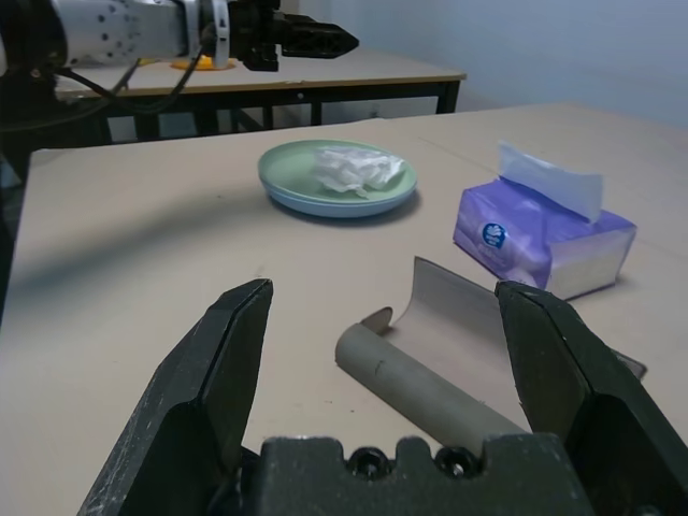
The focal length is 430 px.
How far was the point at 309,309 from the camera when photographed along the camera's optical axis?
328 millimetres

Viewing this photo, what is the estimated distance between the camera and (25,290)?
32.2cm

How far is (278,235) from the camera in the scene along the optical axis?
1.385 feet

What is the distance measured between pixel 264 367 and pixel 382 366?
7.6cm

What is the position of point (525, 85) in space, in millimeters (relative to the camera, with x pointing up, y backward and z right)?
(624, -1545, 682)

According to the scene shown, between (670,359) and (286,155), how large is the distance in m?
0.446

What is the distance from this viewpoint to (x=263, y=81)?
1163mm

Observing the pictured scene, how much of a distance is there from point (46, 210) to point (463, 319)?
425 mm

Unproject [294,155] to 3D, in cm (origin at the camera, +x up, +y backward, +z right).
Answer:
(13.3, -56.1, -6.0)

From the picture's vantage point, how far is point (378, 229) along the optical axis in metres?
0.447

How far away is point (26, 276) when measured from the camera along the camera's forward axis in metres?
0.338

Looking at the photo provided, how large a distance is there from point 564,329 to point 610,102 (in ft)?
4.959

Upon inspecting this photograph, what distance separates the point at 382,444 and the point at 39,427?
0.610ft

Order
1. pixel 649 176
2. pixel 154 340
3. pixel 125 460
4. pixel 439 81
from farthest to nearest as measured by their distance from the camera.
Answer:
pixel 439 81 > pixel 649 176 > pixel 154 340 > pixel 125 460

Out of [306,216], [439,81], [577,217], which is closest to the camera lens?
[577,217]

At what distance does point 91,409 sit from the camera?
238 millimetres

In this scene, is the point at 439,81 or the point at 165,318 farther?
the point at 439,81

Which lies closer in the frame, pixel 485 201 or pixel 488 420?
pixel 488 420

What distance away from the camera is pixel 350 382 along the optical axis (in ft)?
0.881

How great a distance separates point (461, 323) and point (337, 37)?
1.009 feet

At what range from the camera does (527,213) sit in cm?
36.6

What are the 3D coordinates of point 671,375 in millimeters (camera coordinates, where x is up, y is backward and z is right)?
(-83, -289, 229)

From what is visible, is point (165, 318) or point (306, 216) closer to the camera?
point (165, 318)
